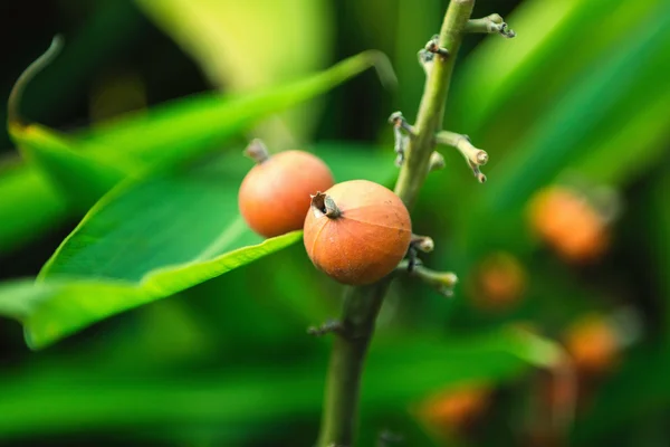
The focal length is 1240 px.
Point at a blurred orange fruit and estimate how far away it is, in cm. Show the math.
Location: (568, 224)
Edges: (535, 195), (602, 253)
Size in pixels = sqrt((602 - 535)^2 + (253 - 195)^2) = 89 px
Real size ≈ 2.2 cm
Depth = focal length * real size / size in pixels = 1240 * 2.2 / 89 = 30.7 cm
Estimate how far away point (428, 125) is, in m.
0.169
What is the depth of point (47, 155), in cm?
22.6
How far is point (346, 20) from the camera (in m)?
0.356
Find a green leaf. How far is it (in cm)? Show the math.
Location: (168, 132)
Edges: (44, 169), (389, 68)
Size in pixels = sqrt((389 - 44)^2 + (169 - 68)^2) = 359 px
Real size ≈ 7.1 cm
Depth = focal length * real size / size in pixels = 1240 * 7.1 / 359 = 24.5 cm
